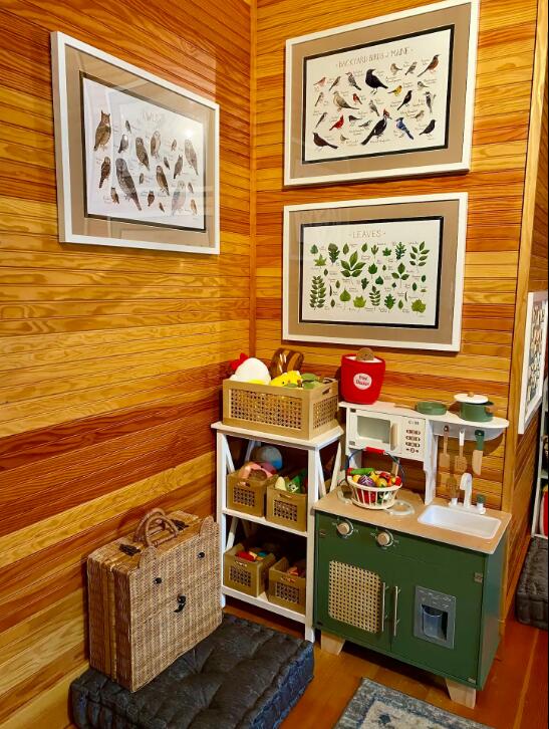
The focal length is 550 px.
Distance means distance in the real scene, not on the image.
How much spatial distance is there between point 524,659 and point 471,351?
1141 mm

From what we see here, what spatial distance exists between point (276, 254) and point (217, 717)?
5.76ft

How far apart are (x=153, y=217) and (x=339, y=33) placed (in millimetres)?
1071

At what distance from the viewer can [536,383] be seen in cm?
239

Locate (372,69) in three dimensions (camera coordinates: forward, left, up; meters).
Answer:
(2.10, -0.38, 1.13)

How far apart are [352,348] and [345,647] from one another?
3.83 feet

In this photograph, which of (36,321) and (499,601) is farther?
(499,601)

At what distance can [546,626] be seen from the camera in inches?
85.4

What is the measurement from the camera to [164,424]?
6.79ft

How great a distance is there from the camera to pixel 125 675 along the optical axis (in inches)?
66.4

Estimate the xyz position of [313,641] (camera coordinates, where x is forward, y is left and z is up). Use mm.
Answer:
(2102, -150, -1059)

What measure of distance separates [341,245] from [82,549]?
4.88ft

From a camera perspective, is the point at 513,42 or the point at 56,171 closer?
the point at 56,171

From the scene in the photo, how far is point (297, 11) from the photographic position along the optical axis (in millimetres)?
2281

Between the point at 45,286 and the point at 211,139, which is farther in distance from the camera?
the point at 211,139

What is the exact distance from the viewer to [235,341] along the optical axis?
2449 mm

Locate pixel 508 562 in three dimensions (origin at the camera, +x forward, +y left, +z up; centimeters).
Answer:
(211, -90, -76)

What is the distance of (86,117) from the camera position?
5.34ft

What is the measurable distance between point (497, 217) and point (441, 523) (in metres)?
1.13

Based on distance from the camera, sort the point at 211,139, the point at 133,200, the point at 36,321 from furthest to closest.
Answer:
the point at 211,139 → the point at 133,200 → the point at 36,321

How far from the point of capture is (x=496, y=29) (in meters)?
1.88

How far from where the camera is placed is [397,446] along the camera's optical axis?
205cm

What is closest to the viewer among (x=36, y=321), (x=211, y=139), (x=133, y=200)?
(x=36, y=321)
